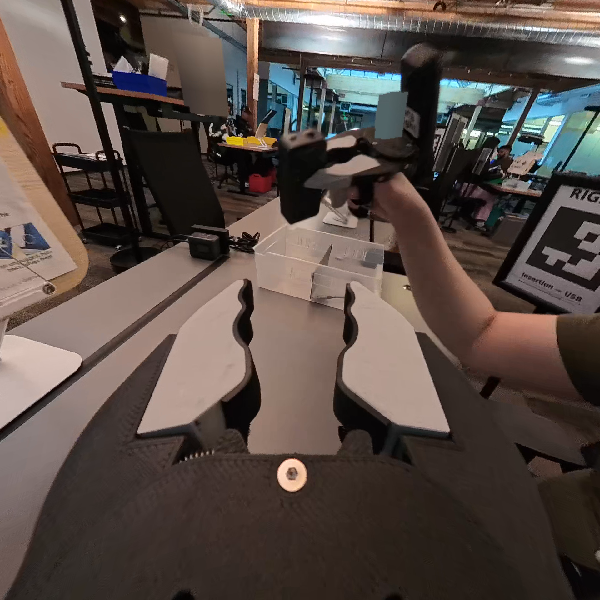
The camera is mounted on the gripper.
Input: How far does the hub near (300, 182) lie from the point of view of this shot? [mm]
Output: The camera's distance to the hub near (300, 182) comes out to 301 mm.
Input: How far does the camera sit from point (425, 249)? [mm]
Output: From the viewpoint of this photo, point (425, 249) is 359 mm away.
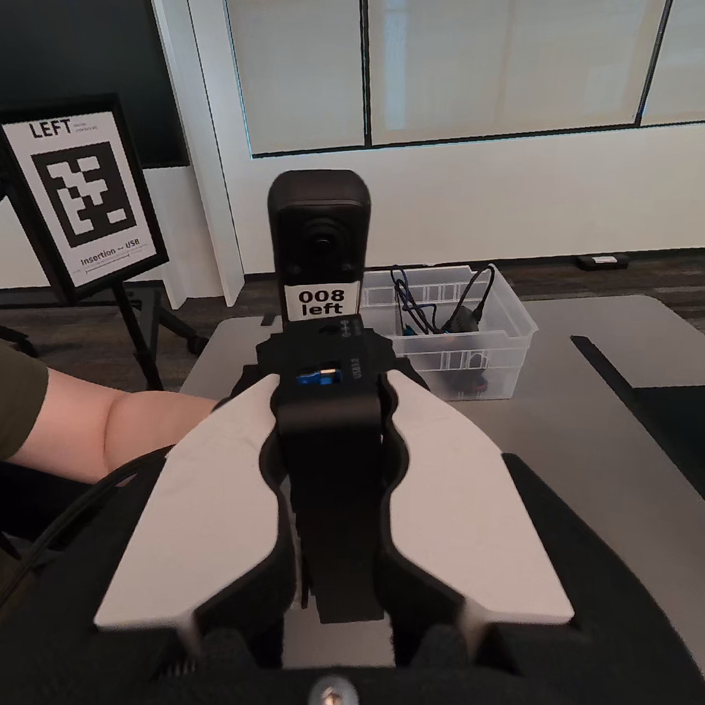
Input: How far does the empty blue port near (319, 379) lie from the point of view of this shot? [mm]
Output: The camera's distance to the empty blue port near (319, 379) comes out to 113 mm.
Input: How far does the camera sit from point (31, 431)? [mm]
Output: From the viewpoint of this photo, point (31, 431) is 382 mm away.
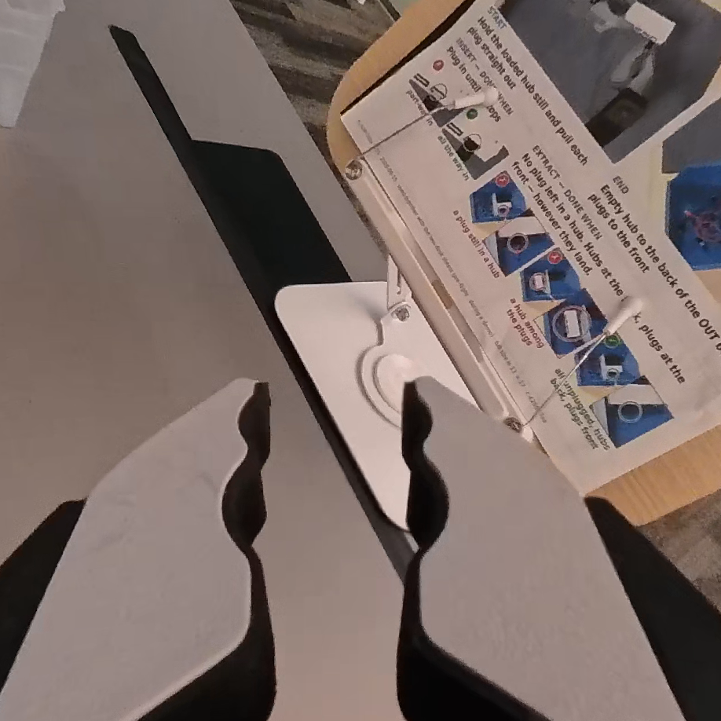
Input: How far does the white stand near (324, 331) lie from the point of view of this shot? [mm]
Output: The camera's distance to the white stand near (324, 331) comes out to 524 mm.
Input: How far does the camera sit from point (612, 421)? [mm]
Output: From the viewpoint of this photo, point (612, 421) is 339 mm away.
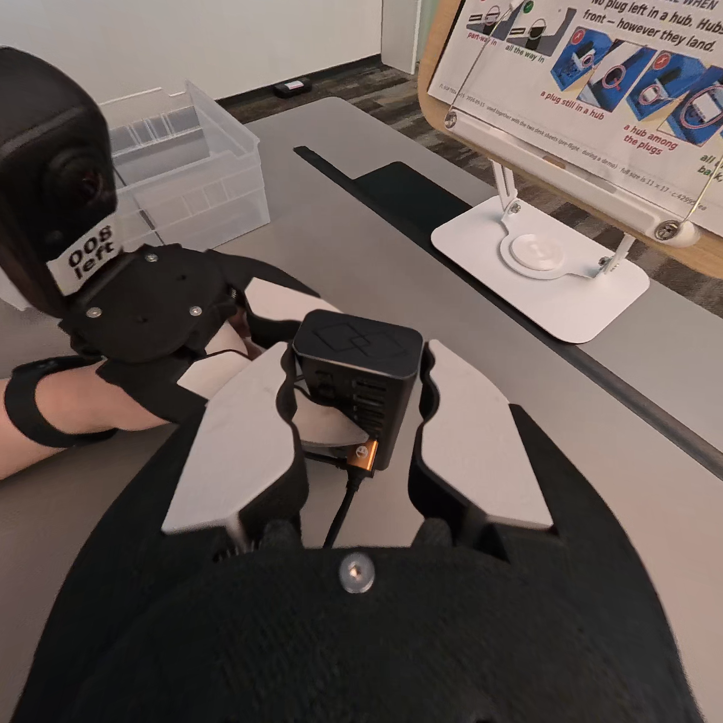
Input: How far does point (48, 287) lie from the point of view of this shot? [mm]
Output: The camera's distance to point (48, 287) comes out to 123 mm.
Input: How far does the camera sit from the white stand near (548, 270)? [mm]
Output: From the viewpoint of this photo, the white stand near (548, 270) is 358 mm away.
